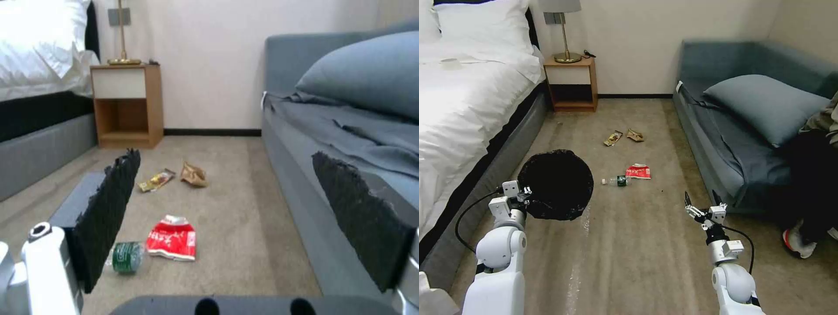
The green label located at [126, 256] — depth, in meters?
Roughly 0.572 metres from the viewpoint.

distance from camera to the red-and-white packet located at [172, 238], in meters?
It's about 0.671 metres away.

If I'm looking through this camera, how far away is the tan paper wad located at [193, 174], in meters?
1.026 metres.

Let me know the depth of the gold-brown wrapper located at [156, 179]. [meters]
The depth is 1.073 metres.

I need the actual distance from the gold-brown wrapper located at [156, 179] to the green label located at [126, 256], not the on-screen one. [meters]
I'd say 0.517 metres.

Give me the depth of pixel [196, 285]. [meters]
About 0.563 metres.

